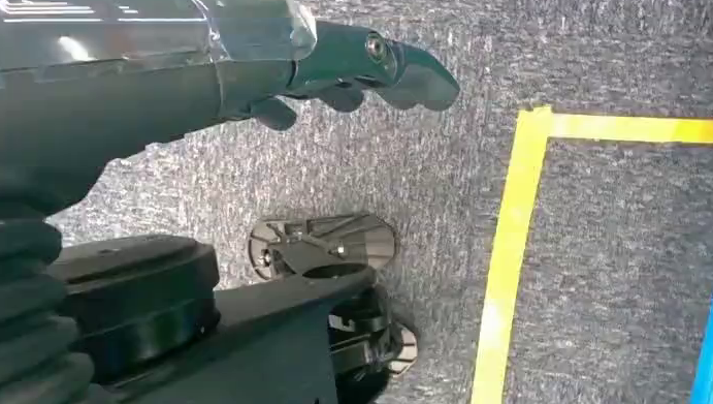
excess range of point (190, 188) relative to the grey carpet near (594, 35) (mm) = 100
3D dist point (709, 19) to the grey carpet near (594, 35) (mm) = 128
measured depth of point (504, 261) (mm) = 564
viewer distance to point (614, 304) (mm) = 542
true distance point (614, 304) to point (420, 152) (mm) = 310
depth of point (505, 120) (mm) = 557
